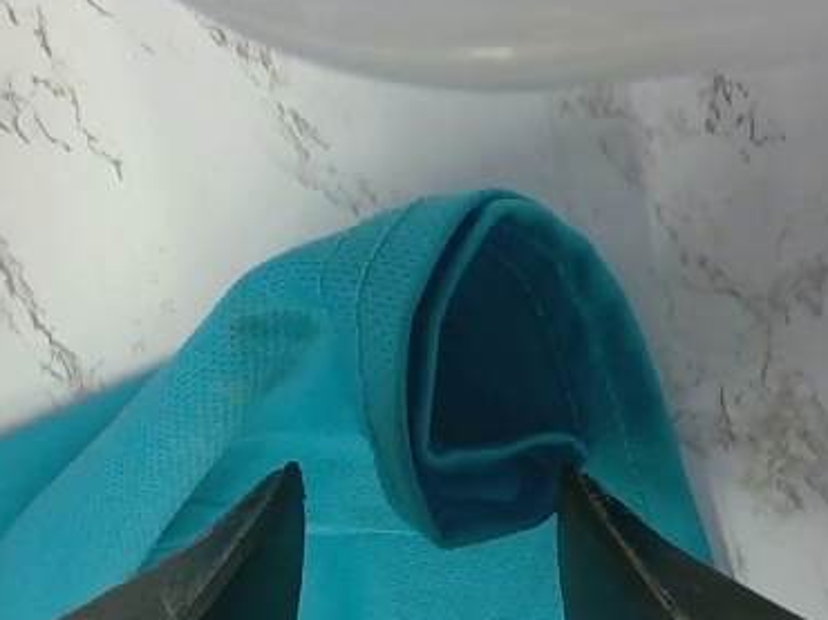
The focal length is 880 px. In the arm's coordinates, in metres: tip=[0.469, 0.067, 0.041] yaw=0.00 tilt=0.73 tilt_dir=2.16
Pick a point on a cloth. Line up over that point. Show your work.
Cloth: pixel (441, 357)
Spot straight below the gripper: (429, 493)
Gap right in the picture ≈ 0.001 m
Gap up in the picture ≈ 0.024 m
Picture right, in the arm's axes = (cos(yaw), sin(yaw)) = (cos(0.00), sin(0.00)) = (1.000, 0.000)
Picture up, in the arm's axes = (-sin(yaw), cos(yaw)) = (0.000, 1.000)
Move = gap right × picture right + gap up × picture up = 0.001 × (1.000, 0.000) + 0.024 × (0.000, 1.000) = (0.001, 0.024) m
Target = tip + move = (0.469, 0.067) + (0.001, 0.024) = (0.470, 0.091) m
Distance to move = √(0.001² + 0.024²) = 0.024 m
Lined up already (within 0.02 m)? 0.024 ≥ 0.02, so no
